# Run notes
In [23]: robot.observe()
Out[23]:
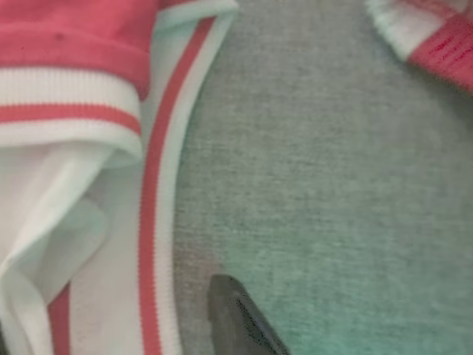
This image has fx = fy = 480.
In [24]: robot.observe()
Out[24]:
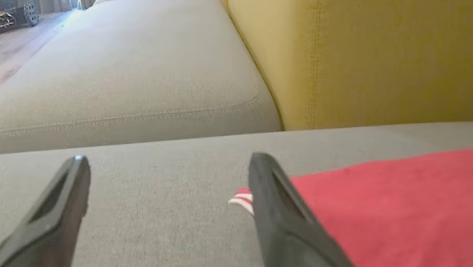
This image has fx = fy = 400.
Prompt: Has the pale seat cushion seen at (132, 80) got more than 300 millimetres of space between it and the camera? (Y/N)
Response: Y

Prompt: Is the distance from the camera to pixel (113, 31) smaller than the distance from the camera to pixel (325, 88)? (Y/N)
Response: N

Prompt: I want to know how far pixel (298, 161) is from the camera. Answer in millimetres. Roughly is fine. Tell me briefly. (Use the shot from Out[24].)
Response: About 405 millimetres from the camera.

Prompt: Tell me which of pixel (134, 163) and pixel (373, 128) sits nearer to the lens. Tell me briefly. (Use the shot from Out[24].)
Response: I'd say pixel (134, 163).

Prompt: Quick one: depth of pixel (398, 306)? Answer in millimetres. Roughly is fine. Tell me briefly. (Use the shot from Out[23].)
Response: Looks like 105 millimetres.

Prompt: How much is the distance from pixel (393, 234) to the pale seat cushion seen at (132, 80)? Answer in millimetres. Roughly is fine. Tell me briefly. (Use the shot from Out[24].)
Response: Roughly 562 millimetres in a straight line.

